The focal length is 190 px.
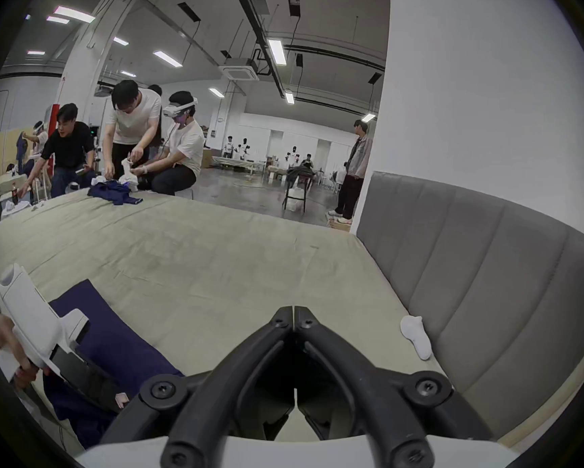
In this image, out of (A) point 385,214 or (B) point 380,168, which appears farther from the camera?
(B) point 380,168

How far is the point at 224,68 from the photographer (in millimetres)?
3940

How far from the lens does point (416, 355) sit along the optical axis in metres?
0.32

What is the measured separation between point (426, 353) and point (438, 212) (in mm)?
363

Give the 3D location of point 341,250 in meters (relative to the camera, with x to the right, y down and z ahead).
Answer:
(0.215, 0.071, 0.826)

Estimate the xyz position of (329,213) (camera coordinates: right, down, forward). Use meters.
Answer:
(0.701, -0.378, 3.519)

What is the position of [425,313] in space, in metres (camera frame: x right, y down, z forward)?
(0.348, 0.214, 0.397)

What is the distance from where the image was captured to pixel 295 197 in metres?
3.12

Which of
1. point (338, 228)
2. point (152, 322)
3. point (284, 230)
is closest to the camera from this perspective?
point (152, 322)

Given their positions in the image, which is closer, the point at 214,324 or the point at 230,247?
the point at 214,324

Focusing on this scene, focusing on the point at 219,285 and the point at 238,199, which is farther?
the point at 238,199

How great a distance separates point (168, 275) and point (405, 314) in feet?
2.17

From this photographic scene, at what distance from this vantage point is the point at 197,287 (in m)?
0.42

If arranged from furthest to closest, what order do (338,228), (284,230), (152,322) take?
(338,228), (284,230), (152,322)

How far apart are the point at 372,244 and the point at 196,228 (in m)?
0.76

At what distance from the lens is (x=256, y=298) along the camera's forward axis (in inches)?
17.35

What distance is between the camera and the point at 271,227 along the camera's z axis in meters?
0.91

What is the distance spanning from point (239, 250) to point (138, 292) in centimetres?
36.0

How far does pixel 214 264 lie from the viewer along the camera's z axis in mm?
525

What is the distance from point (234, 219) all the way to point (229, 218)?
0.083ft

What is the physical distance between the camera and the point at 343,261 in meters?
0.73

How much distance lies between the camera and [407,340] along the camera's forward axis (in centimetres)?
37.2

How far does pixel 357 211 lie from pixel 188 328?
141.8cm
